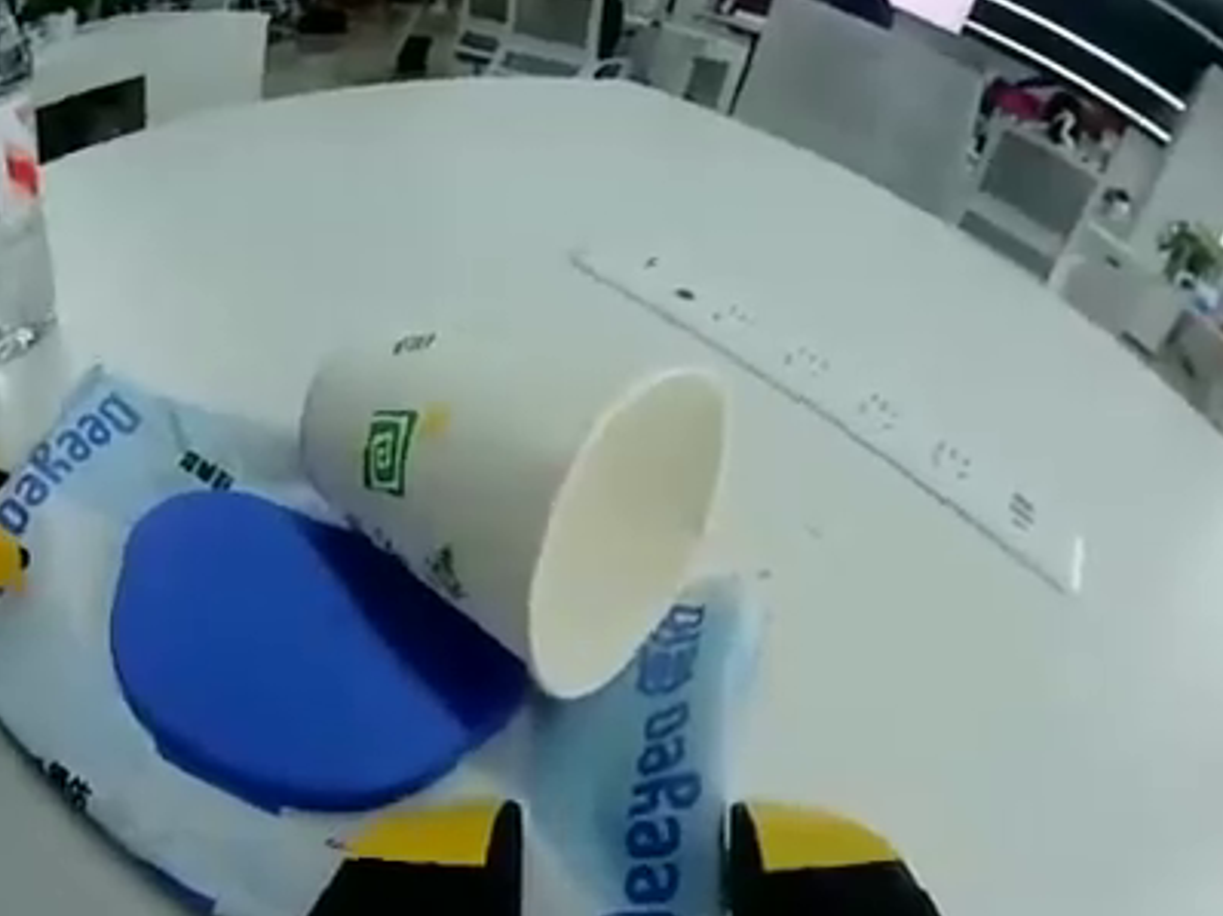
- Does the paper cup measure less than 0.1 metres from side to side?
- yep
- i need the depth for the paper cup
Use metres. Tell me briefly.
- Along the camera's viewing axis, the paper cup is 0.104 metres out.
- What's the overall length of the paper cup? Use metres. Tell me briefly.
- At full length, the paper cup measures close to 0.091 metres.
